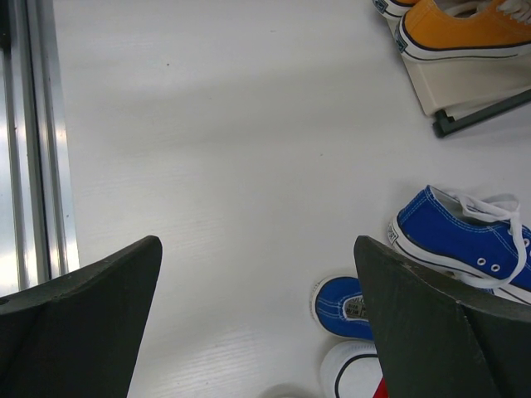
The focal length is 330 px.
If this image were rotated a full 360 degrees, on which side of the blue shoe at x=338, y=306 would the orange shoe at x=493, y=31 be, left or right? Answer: Right
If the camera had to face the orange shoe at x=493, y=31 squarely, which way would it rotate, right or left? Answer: Right
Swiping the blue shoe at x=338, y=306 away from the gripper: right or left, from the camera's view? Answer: Right
